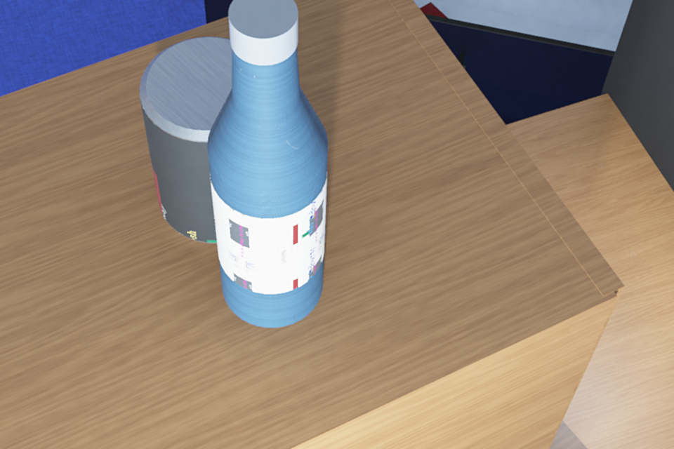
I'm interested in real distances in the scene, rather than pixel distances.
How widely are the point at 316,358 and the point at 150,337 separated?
3.81 inches

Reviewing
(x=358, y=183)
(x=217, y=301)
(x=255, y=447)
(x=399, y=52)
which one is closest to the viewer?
(x=255, y=447)

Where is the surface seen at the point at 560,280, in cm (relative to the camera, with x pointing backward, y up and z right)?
(-70.8, -3.4, 13.4)

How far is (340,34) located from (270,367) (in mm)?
258

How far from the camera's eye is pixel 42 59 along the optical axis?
241.3cm

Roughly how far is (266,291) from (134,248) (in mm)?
107

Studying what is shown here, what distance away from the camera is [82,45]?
7.994 feet

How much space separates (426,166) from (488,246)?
0.069 metres

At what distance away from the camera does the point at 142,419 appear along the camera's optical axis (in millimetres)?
651

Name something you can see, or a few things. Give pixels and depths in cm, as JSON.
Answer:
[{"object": "bottle", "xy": [268, 172], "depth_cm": 56.3}]

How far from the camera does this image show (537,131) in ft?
4.864

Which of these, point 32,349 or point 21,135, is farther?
point 21,135

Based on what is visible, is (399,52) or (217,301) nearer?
(217,301)

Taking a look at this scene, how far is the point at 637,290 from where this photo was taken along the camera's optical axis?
136.0 cm

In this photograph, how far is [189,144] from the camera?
630mm

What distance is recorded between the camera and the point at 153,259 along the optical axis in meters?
0.708

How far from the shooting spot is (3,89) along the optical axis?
2.368m

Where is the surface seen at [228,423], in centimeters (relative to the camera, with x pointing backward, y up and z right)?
(-65.2, -11.0, -6.0)
